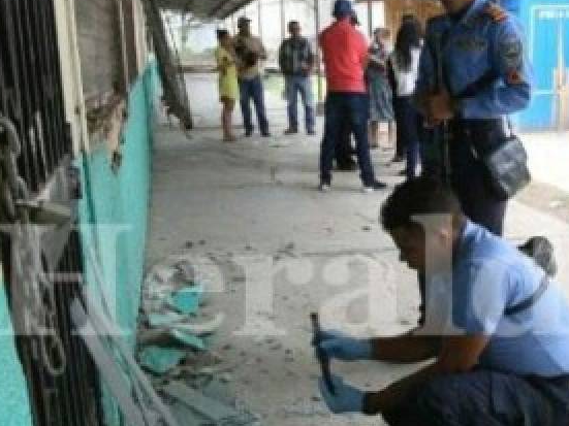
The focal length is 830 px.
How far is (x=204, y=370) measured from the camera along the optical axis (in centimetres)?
381

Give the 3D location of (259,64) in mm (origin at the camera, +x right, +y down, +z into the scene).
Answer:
(-315, -2041, 11781)

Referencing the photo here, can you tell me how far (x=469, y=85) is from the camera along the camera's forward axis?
3555mm

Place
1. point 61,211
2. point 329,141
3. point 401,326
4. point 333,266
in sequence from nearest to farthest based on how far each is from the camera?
point 61,211, point 401,326, point 333,266, point 329,141

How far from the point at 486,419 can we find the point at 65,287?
1.21 metres

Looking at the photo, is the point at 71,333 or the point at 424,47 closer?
the point at 71,333

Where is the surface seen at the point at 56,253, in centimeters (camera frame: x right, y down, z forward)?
(-45, 8, 173)

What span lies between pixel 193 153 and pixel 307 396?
7.76 metres

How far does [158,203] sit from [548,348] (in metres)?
5.76

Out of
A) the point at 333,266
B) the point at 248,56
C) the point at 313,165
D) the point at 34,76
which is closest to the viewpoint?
the point at 34,76

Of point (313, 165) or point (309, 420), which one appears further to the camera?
point (313, 165)

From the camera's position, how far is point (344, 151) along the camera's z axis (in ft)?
30.9

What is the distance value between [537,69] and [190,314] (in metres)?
11.2

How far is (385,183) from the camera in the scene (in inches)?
333

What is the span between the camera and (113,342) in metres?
2.24

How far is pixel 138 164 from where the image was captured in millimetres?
6661

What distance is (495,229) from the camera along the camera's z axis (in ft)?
11.9

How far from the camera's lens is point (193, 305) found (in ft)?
15.6

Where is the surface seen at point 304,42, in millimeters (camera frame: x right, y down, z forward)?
(280, -2217, 11093)

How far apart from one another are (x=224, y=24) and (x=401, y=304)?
35.2 meters

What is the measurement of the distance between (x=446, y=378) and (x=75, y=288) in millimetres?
1051

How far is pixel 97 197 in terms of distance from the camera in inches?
118

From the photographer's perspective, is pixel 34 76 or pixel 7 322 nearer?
pixel 7 322
